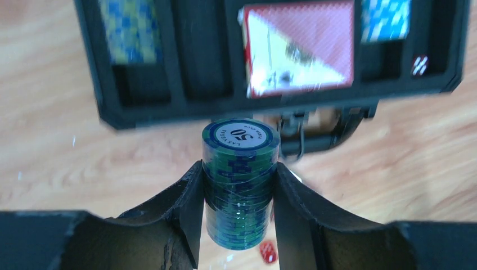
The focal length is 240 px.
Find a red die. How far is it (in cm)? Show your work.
Pixel: (421, 59)
Edges: (418, 76), (422, 55)
Size in the image = sqrt((422 - 418)^2 + (76 - 55)^2) = 21 px
Real size ≈ 2.0 cm
Depth = focal length * real size / size in the image = 240 * 2.0 / 21 = 22.9 cm
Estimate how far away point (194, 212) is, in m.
0.09
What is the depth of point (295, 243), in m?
0.08
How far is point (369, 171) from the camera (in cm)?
30.1
